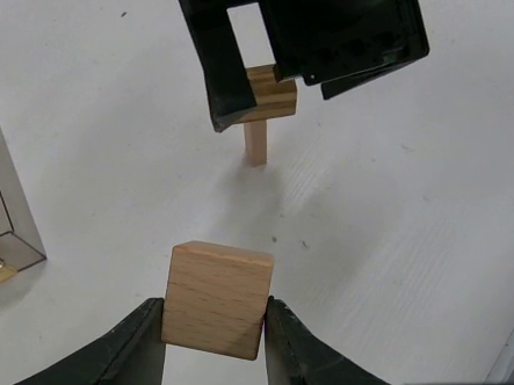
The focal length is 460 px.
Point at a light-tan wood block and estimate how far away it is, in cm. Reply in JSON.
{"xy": [275, 95], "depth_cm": 34.3}
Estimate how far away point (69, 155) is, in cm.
46.0
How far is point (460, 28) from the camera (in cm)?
47.5
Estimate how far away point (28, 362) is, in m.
0.394
